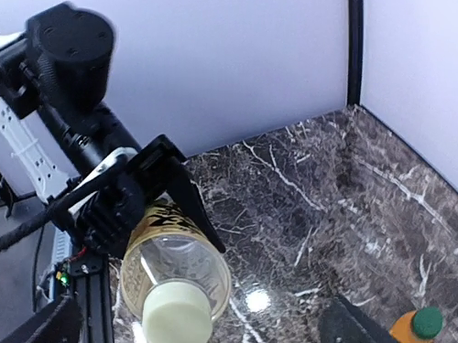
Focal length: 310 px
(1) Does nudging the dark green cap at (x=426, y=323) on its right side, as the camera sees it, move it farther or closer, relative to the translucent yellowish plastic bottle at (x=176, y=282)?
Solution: Closer.
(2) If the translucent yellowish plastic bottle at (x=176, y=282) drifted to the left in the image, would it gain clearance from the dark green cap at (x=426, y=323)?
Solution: Yes.
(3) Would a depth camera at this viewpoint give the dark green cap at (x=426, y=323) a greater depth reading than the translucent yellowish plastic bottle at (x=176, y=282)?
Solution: Yes.
